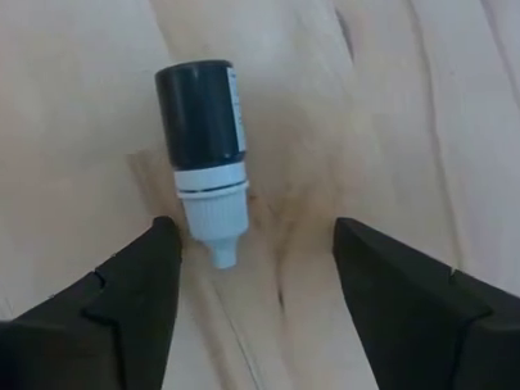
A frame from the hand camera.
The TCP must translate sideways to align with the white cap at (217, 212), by 1.1cm to the left.
